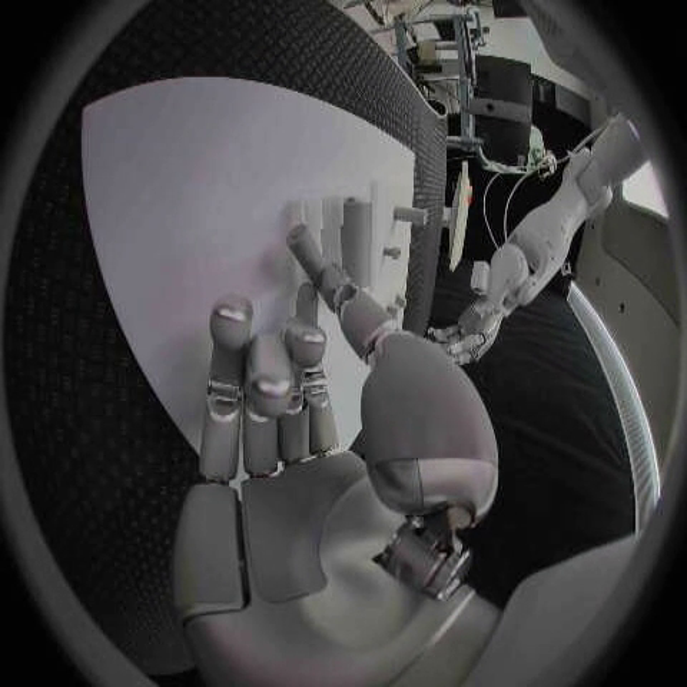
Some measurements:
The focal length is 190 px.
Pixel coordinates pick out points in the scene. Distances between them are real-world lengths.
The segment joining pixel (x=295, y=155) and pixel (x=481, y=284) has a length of 424 millimetres.
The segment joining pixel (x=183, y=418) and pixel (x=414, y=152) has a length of 429 millimetres.
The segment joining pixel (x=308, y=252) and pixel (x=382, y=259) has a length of 162 millimetres.
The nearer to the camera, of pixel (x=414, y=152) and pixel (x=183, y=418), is pixel (x=183, y=418).
